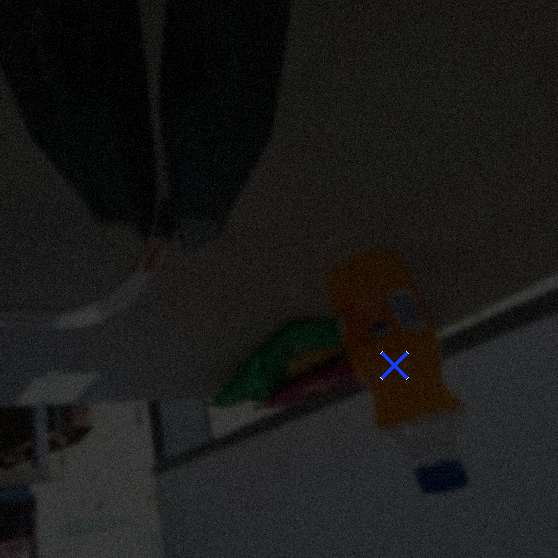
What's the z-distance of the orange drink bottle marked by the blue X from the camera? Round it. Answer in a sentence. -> From the viewpoint of this photo, the orange drink bottle marked by the blue X is 30 cm away.
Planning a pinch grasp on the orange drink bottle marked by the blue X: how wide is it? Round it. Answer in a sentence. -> A gripper closing on the orange drink bottle marked by the blue X needs an opening of about 5 cm.
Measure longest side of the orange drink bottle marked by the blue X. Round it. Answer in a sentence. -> Measured along its longest side, the orange drink bottle marked by the blue X is about 16 cm.
